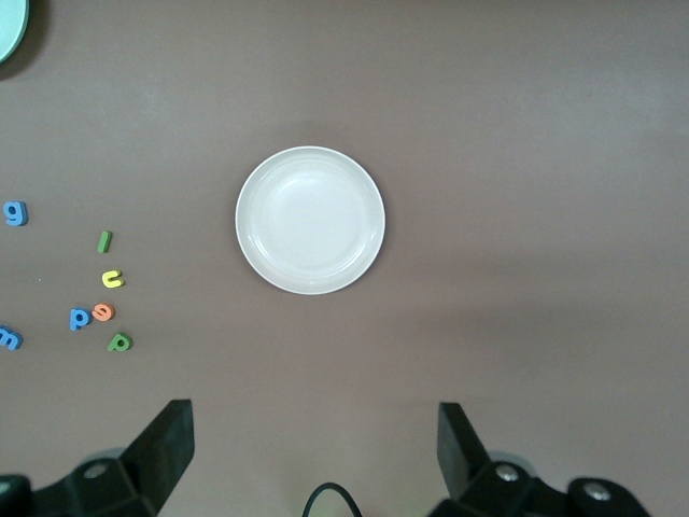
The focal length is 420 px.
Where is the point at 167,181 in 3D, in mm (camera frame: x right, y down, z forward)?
(-245, -107, 566)

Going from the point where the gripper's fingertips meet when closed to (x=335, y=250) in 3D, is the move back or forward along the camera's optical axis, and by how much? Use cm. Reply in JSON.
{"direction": "forward", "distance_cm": 42.0}

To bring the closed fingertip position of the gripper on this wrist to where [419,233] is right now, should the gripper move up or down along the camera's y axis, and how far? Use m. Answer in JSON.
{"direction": "up", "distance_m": 0.098}

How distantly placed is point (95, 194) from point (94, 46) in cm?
18.9

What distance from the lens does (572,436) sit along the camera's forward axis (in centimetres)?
65.1

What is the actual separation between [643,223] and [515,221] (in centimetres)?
18.4

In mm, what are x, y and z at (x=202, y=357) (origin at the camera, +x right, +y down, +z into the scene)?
(-216, 145, 621)

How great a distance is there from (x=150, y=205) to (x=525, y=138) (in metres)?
0.520

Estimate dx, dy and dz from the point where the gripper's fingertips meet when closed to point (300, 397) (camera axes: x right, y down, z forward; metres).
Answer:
(-0.060, 0.151, 0.472)

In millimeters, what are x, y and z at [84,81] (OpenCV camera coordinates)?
(-343, -233, 538)

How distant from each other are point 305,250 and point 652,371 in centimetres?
55.7

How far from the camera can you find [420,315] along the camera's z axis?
0.608 metres

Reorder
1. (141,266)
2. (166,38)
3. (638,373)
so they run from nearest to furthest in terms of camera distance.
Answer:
(166,38) → (141,266) → (638,373)

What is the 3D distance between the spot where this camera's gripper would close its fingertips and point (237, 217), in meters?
0.426

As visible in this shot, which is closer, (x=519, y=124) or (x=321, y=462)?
(x=519, y=124)

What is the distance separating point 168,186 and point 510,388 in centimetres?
58.0

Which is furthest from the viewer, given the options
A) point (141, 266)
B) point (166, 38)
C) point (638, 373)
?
point (638, 373)

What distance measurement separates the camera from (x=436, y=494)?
672 millimetres

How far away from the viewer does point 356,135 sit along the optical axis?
55.5 centimetres

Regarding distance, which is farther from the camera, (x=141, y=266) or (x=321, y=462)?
(x=321, y=462)

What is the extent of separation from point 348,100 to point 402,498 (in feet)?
2.022

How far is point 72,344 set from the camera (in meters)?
0.615

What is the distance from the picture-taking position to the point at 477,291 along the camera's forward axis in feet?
1.973

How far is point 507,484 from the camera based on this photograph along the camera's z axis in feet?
0.327

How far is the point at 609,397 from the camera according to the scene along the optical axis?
637 mm

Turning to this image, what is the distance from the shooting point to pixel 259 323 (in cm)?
61.0
